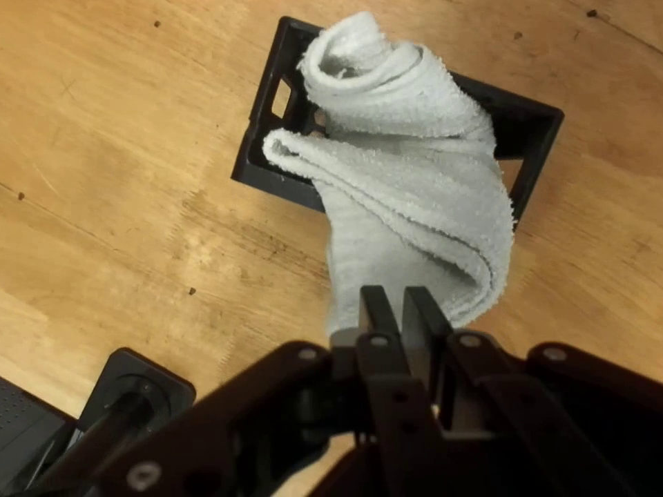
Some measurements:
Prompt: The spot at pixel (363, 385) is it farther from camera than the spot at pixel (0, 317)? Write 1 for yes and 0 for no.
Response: 0

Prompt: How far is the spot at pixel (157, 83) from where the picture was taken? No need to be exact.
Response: about 37 cm

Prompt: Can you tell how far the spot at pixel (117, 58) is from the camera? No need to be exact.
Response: about 36 cm

